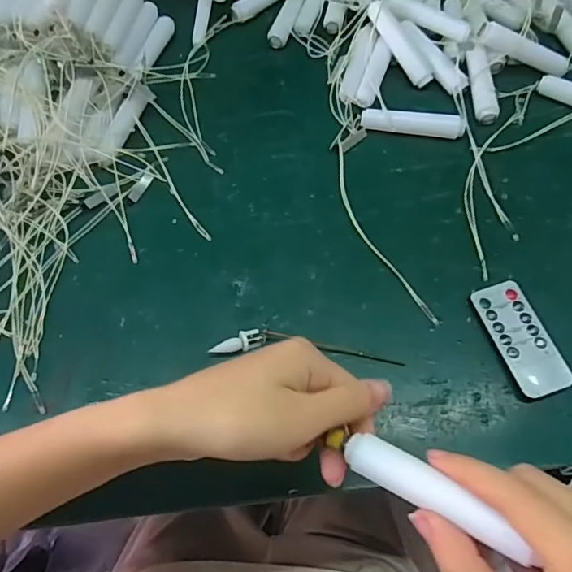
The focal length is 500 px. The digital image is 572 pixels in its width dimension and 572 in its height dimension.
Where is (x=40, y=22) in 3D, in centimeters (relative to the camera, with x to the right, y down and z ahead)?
(-21.5, -23.0, 42.4)

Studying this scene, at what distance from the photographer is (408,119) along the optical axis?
1.442ft

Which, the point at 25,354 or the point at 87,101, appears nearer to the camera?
the point at 25,354

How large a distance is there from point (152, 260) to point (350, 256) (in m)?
0.16

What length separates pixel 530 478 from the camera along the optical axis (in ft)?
0.70

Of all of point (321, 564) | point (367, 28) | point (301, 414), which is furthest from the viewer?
point (321, 564)

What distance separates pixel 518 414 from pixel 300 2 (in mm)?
442

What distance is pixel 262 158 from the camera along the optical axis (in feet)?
1.47

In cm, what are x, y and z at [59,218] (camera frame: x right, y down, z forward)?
(-18.9, -5.7, 41.0)

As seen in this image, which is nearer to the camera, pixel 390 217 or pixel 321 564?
pixel 390 217

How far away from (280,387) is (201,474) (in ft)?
0.40

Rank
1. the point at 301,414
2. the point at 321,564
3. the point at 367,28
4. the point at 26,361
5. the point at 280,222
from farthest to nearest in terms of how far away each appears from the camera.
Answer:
the point at 321,564
the point at 367,28
the point at 280,222
the point at 26,361
the point at 301,414

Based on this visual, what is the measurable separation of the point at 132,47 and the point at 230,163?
15.7 cm

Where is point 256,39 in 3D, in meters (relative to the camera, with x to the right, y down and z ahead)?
(-0.031, -0.256, 0.511)

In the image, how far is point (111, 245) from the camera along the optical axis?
1.333 feet

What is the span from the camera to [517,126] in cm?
45.5

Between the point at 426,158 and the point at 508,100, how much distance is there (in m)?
0.11

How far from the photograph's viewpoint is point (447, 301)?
1.262 ft

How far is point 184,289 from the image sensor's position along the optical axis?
392 millimetres

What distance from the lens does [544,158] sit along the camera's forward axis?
1.454ft

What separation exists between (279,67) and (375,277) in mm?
249

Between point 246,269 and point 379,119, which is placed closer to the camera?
point 246,269

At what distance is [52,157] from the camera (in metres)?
0.41
